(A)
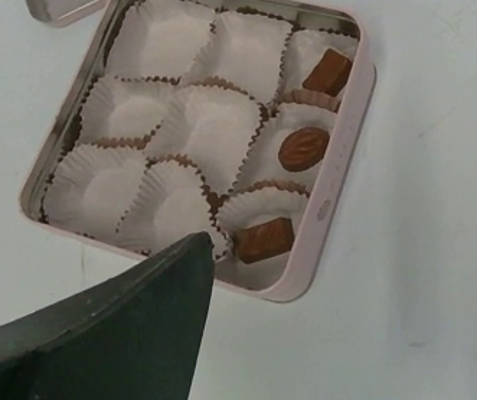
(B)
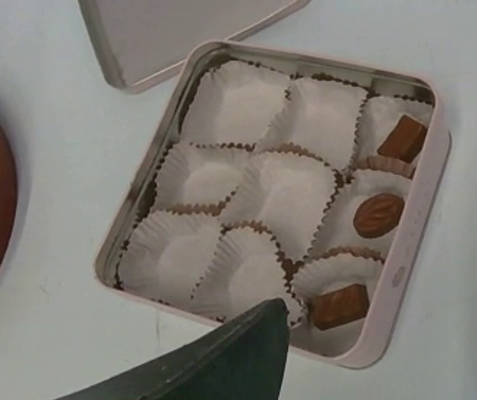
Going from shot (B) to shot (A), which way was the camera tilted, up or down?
down
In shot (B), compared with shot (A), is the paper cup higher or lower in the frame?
lower
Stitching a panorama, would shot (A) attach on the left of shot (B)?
no
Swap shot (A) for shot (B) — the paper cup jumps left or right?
right
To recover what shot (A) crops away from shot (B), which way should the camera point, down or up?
up
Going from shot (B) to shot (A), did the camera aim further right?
yes
